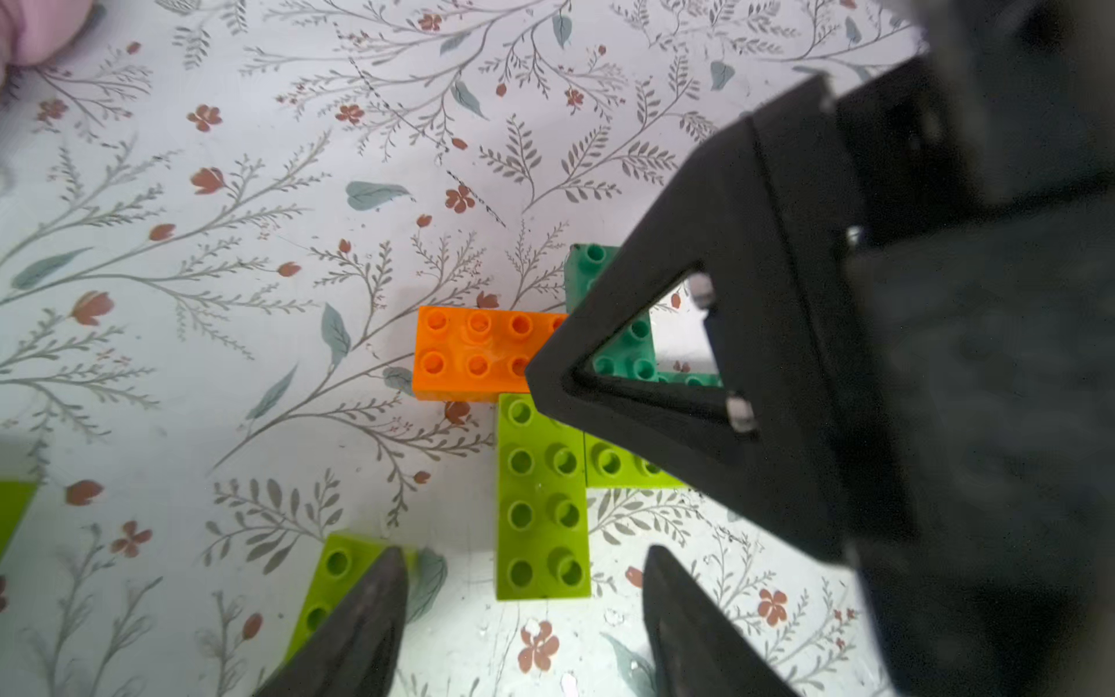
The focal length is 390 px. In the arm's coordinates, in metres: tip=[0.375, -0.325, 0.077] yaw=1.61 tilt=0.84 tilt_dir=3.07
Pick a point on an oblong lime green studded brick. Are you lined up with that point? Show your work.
Oblong lime green studded brick: at (542, 501)
Where the gripper would land if lowered straight down: (515, 548)
Error right in the image ≈ 0.009 m
Error up in the image ≈ 0.014 m
Image right, in the arm's axes = (cos(yaw), sin(yaw)) = (cos(1.61), sin(1.61)) = (-0.039, 0.999)
Image up, in the arm's axes = (-sin(yaw), cos(yaw)) = (-0.999, -0.039)
Move = error right · image right + error up · image up = 0.009 · (-0.039, 0.999) + 0.014 · (-0.999, -0.039) = (-0.014, 0.008) m
Target = tip + move = (0.375, -0.325) + (-0.014, 0.008) = (0.361, -0.317) m
Distance to move = √((-0.014)² + 0.008²) = 0.016 m
Lined up (within 0.02 m)? 0.016 < 0.02, so yes
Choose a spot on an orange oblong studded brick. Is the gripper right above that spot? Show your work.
Orange oblong studded brick: at (477, 352)
Where the gripper would land if lowered straight down: (515, 548)
Error right in the image ≈ -0.016 m
Error up in the image ≈ 0.065 m
Image right, in the arm's axes = (cos(yaw), sin(yaw)) = (cos(1.61), sin(1.61)) = (-0.039, 0.999)
Image up, in the arm's axes = (-sin(yaw), cos(yaw)) = (-0.999, -0.039)
Move = error right · image right + error up · image up = -0.016 · (-0.039, 0.999) + 0.065 · (-0.999, -0.039) = (-0.064, -0.019) m
Target = tip + move = (0.375, -0.325) + (-0.064, -0.019) = (0.311, -0.344) m
Distance to move = √((-0.064)² + (-0.019)²) = 0.067 m
Lined up (within 0.02 m)? 0.067 ≥ 0.02, so no
